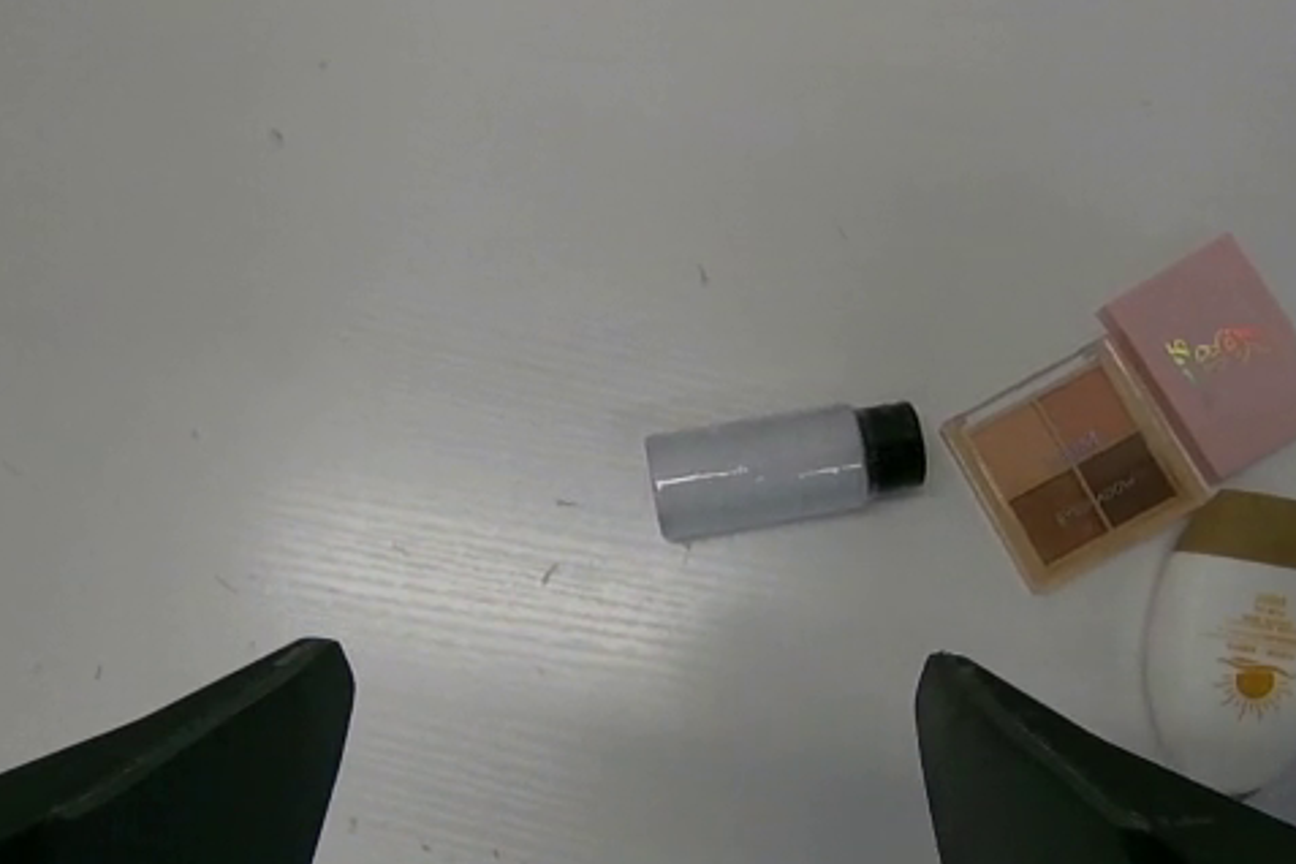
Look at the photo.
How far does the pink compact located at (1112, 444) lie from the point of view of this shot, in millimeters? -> Around 370 millimeters.
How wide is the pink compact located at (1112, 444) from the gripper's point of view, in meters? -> Maybe 0.067 meters.
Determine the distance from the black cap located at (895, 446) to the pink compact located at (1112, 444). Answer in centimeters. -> My estimate is 8.3 centimeters.
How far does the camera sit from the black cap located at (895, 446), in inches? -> The camera is 13.8 inches from the black cap located at (895, 446).
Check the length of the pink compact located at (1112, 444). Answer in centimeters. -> Around 12.6 centimeters, longest side.
